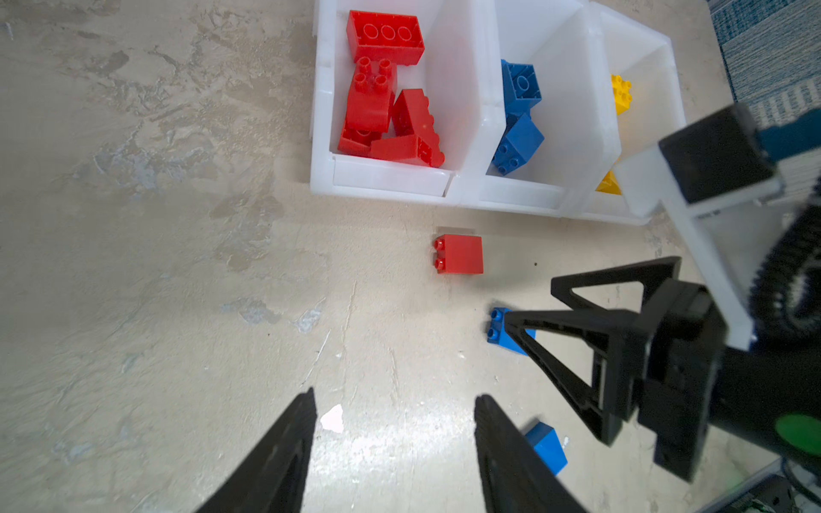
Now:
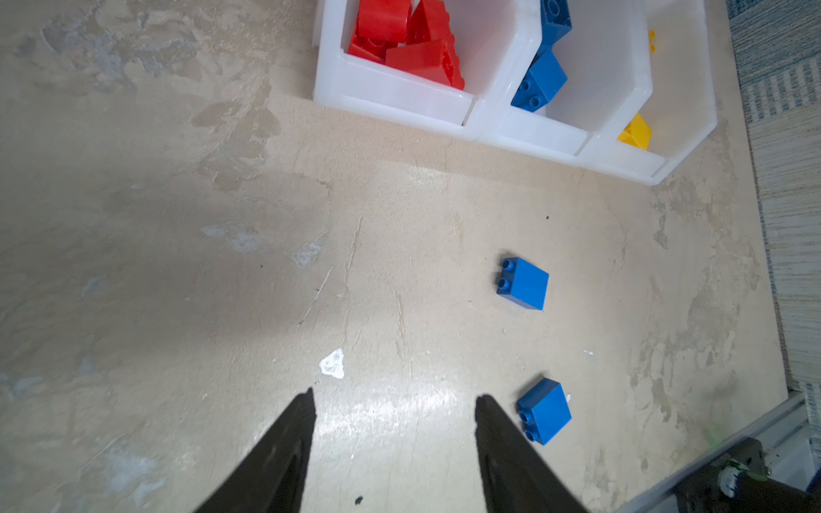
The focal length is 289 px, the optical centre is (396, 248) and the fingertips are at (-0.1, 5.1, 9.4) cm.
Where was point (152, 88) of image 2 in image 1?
[178, 192]
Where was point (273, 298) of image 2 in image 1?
[279, 362]
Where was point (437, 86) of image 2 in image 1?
[416, 168]
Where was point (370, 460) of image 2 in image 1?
[369, 509]
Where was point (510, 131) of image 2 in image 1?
[488, 196]
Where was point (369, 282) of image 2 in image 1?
[364, 341]
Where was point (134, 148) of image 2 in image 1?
[163, 244]
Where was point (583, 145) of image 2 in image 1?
[561, 200]
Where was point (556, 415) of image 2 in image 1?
[551, 461]
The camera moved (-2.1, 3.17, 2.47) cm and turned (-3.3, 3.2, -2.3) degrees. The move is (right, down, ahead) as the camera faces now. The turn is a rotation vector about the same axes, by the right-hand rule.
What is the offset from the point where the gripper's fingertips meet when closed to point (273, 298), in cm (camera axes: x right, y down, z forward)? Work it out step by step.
Match in image 1: (279, 362)
Lens distortion: small, but non-square pixels can throw off triangulation
Depth by eye ≈ 18.0 cm
Right of the camera ≈ -7.7 cm
Down from the camera ≈ 2.9 cm
Offset = (right, down, depth) - fingertips = (-7.7, 2.9, 18.0) - (-0.1, 5.1, 9.4) = (-7.6, -2.2, 8.6) cm
Between the fingers? no
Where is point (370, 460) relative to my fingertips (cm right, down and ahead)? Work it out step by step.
Match in image 1: (369, 509)
Lens distortion: small
Corrected for the turn = (369, 509) rotated by (3.3, -3.2, 2.3) degrees = (345, 481)
Disparity in x = 345 - 370 = -25 px
Pixels from centre = 345 - 396 = -51 px
Depth = (focal length · move right - pixels from centre · move ahead) / disparity = (289 · (-2.1) - (-51) · 2.47) / (-25) = (-606.9 - (-125.97)) / (-25) = -480.93 / (-25) = 19.2 cm
Right of the camera ≈ -1.7 cm
Down from the camera ≈ 13.2 cm
Offset = (right, down, depth) - fingertips = (-1.7, 13.2, 19.2) - (-0.1, 5.1, 9.4) = (-1.6, 8.1, 9.8) cm
Between the fingers? no
